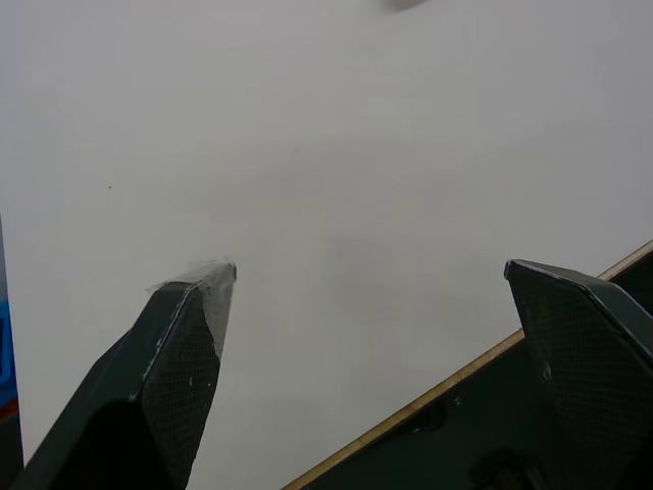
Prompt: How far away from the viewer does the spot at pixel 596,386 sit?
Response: Approx. 6.7 cm.

